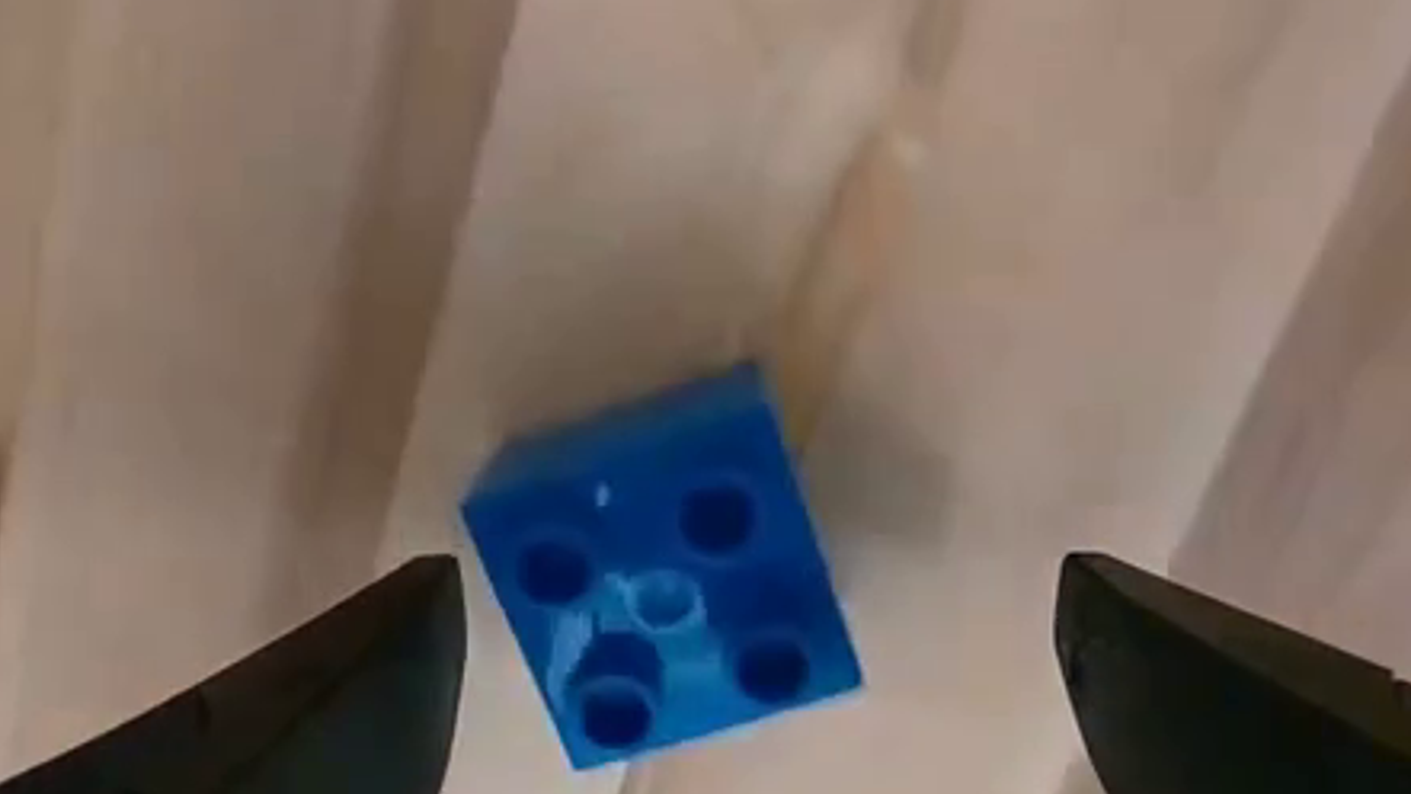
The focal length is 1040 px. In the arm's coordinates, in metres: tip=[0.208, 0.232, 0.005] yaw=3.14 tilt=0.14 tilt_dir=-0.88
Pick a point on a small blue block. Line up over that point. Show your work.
Small blue block: at (663, 561)
Where the gripper would land: (778, 595)
Gap right in the image ≈ -0.011 m
Gap up in the image ≈ 0.007 m
Image right, in the arm's axes = (cos(yaw), sin(yaw)) = (cos(3.14), sin(3.14)) = (-1.000, 0.002)
Image up, in the arm's axes = (-sin(yaw), cos(yaw)) = (-0.002, -1.000)
Move = gap right · image right + gap up · image up = -0.011 · (-1.000, 0.002) + 0.007 · (-0.002, -1.000) = (0.011, -0.007) m
Target = tip + move = (0.208, 0.232) + (0.011, -0.007) = (0.219, 0.225) m
Length of the move = √(0.011² + (-0.007)²) = 0.013 m
Already lined up (within 0.02 m)? 0.013 < 0.02, so yes
